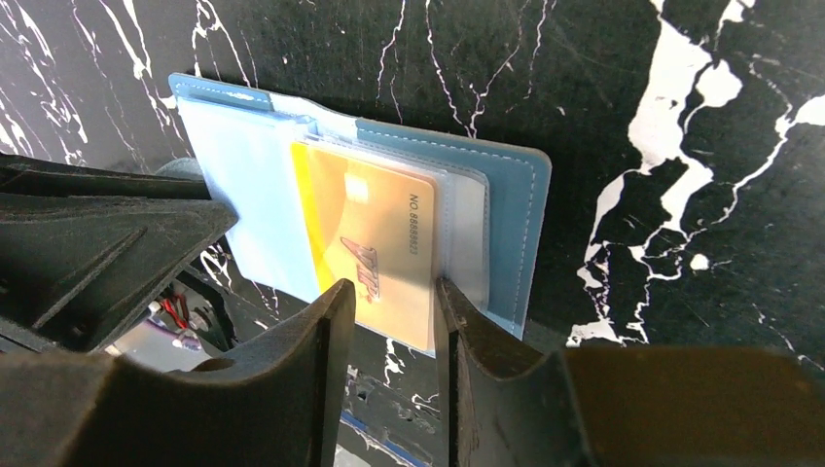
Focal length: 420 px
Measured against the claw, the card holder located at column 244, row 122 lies left.
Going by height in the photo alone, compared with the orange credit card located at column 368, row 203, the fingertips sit lower.
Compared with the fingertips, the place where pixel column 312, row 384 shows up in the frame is lower.
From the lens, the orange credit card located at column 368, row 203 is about 14 cm away.
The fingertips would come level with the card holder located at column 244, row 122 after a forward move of 5 cm.
